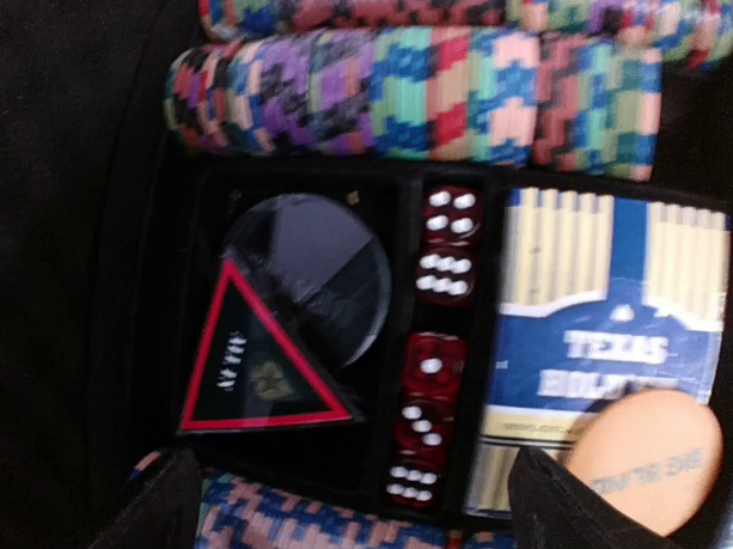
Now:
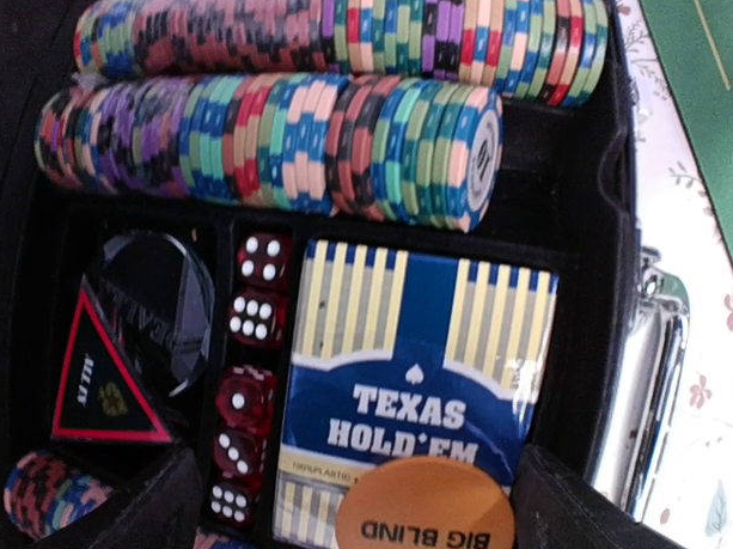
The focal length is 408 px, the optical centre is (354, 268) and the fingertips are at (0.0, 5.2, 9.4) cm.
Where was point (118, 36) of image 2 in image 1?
out of view
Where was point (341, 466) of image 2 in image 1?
[554, 418]
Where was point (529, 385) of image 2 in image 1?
[715, 314]
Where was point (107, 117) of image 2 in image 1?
[270, 65]
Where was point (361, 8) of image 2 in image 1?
out of view
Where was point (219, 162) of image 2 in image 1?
[421, 106]
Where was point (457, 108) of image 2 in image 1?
[643, 63]
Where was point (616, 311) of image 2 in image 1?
out of view
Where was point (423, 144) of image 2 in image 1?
[621, 94]
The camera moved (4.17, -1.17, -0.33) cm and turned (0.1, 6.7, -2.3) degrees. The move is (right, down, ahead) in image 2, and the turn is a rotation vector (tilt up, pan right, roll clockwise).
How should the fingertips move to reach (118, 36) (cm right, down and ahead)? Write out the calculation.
Match in image 1: out of view, so can't triangulate
Depth by eye ≈ 10.8 cm
Right of the camera ≈ -8.0 cm
Down from the camera ≈ -7.9 cm
Offset = (right, down, depth) - fingertips = (-8.0, -7.9, 10.8) - (0.0, 5.2, 9.4) = (-8.0, -13.1, 1.4) cm
If I closed now, would that point be between the fingertips? no
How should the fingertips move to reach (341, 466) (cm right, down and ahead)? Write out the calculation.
Match in image 1: (554, 418)
Lens distortion: too large to triangulate
Depth by eye ≈ 10.0 cm
Right of the camera ≈ -0.3 cm
Down from the camera ≈ 5.3 cm
Offset = (right, down, depth) - fingertips = (-0.3, 5.3, 10.0) - (0.0, 5.2, 9.4) = (-0.3, 0.1, 0.6) cm
If I closed now, would that point be between the fingertips? maybe
